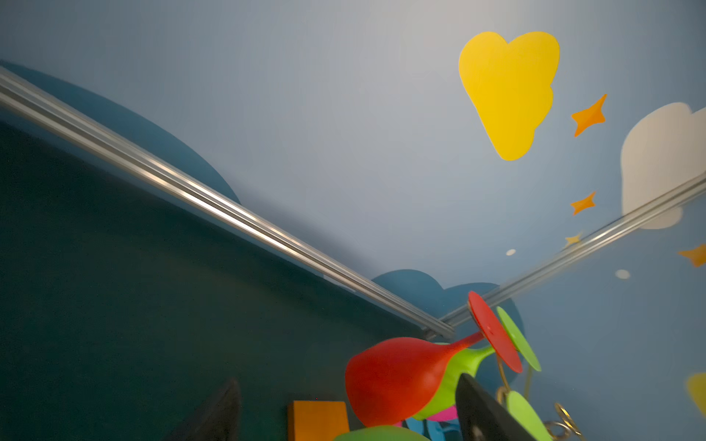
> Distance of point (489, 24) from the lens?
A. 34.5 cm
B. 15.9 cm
A
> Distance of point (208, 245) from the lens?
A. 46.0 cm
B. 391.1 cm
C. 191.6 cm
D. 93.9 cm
A
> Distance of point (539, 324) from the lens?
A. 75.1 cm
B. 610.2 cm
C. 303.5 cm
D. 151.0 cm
A
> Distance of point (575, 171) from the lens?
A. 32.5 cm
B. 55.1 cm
B
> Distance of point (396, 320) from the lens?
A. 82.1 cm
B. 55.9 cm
A
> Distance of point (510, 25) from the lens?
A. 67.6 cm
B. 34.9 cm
B
